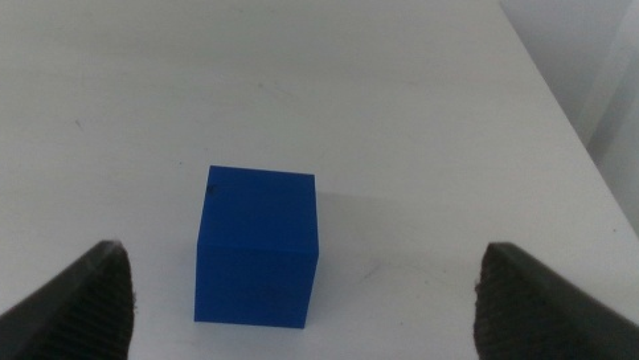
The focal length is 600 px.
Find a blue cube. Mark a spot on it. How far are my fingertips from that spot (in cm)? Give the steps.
Where the fingertips would meet: pixel (304, 286), depth ≈ 11.9 cm
Blue cube: pixel (257, 241), depth ≈ 24.1 cm
Forward = object depth − fingertip depth = 24.1 − 11.9 = 12.2 cm
Right of the fingertips ≈ -1.2 cm
Down from the fingertips ≈ 1.5 cm
Distance = √(forward² + right² + down²) = √(12.2² + (-1.2)² + 1.5²) = 12.4 cm
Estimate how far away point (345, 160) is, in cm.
37.7
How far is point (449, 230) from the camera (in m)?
0.334
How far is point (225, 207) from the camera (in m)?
0.254
